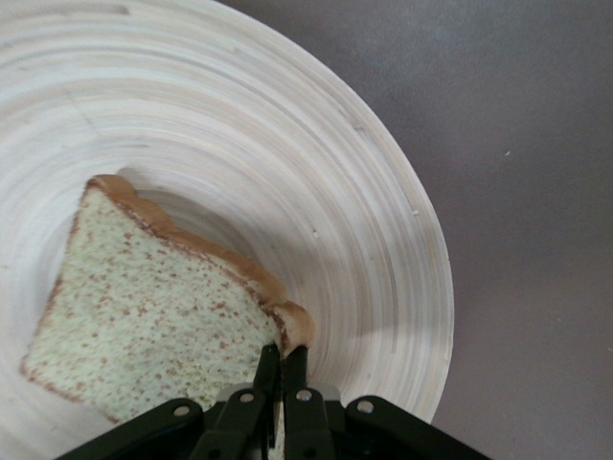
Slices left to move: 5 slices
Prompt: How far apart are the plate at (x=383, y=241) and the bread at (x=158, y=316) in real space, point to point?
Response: The distance is about 109mm.

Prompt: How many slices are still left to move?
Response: There are 5 slices left to move.

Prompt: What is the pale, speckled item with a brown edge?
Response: A slice of bread

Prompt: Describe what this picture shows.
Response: A black gripper is at the edge of a slice of speckled bread lying on a round, whitish plate with a swirled pattern, on a grey surface.

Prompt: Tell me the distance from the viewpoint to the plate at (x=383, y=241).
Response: 162mm or so.

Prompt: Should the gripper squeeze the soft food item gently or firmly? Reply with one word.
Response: Gently

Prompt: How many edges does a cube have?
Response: A cube has 12 edges.

